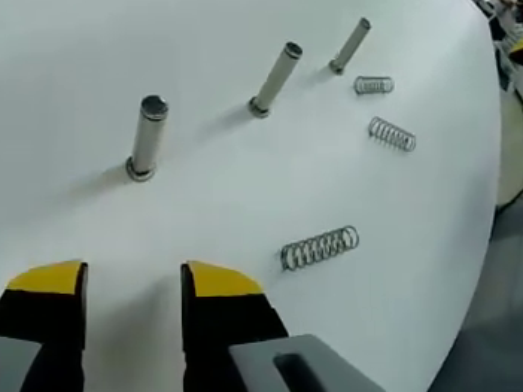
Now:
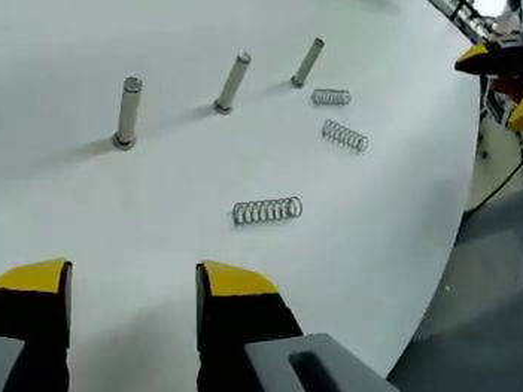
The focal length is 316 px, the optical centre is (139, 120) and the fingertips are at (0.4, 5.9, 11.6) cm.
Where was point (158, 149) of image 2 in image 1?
[186, 169]
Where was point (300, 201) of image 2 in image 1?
[355, 231]
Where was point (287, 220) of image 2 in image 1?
[342, 254]
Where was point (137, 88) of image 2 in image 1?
[161, 115]
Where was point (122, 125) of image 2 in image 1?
[139, 154]
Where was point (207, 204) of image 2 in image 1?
[246, 235]
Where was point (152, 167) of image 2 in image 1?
[180, 193]
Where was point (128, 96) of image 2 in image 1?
[148, 123]
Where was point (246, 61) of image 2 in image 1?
[296, 56]
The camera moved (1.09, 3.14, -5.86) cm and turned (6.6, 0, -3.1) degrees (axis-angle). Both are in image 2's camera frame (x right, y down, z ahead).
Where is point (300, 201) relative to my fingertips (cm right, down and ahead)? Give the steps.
Same point in image 1: (355, 231)
Lens distortion: too large to triangulate
Depth by eye ≈ 21.2 cm
Right of the camera ≈ 12.2 cm
Down from the camera ≈ 6.2 cm
From the fingertips = (right, down, depth) - fingertips = (12.2, 6.2, 21.2) - (0.4, 5.9, 11.6) = (11.8, 0.3, 9.6) cm
Between the fingers? no
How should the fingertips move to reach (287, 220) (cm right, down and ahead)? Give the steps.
Same point in image 1: (342, 254)
Lens distortion: too large to triangulate
Depth by eye ≈ 20.4 cm
Right of the camera ≈ 10.8 cm
Down from the camera ≈ 7.3 cm
From the fingertips = (right, down, depth) - fingertips = (10.8, 7.3, 20.4) - (0.4, 5.9, 11.6) = (10.4, 1.4, 8.8) cm
Between the fingers? no
